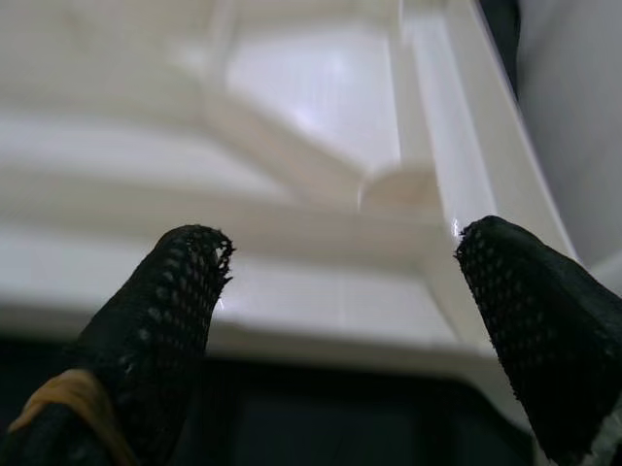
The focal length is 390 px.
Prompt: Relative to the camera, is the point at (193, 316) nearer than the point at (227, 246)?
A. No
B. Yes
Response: B

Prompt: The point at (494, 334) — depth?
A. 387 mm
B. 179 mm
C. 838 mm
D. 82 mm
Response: D

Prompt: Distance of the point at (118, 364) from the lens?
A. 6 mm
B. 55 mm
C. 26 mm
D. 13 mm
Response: B

